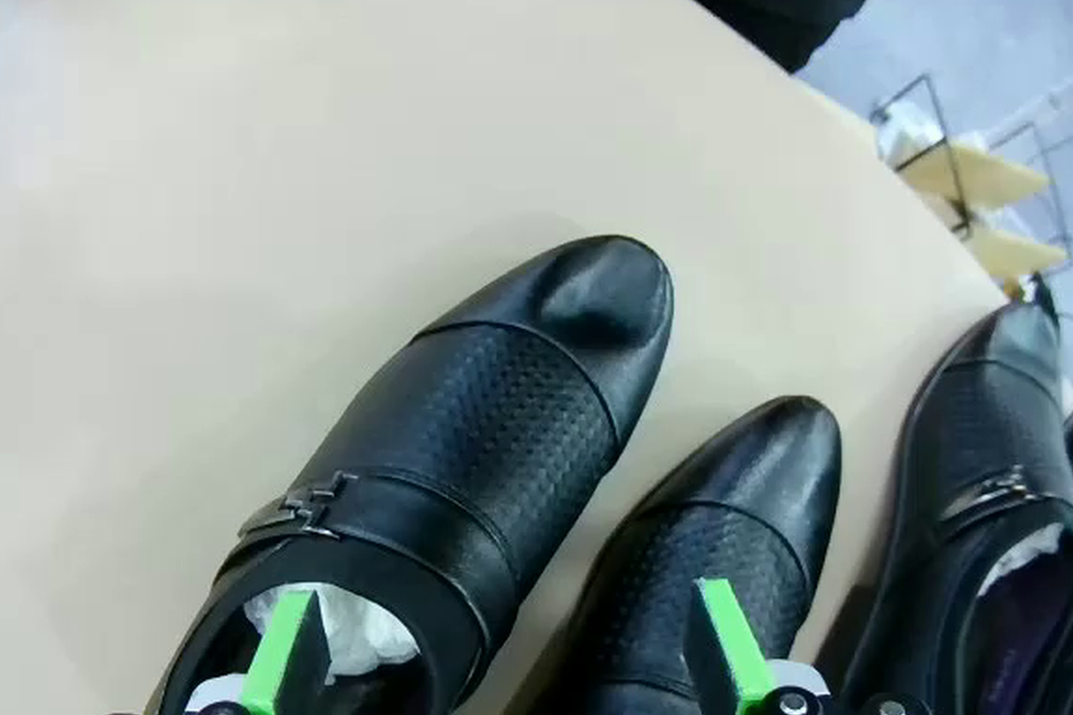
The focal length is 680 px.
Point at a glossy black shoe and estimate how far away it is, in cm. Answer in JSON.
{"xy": [435, 501], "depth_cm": 18.9}
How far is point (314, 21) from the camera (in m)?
0.282
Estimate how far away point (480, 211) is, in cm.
28.0
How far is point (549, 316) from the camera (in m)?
0.232
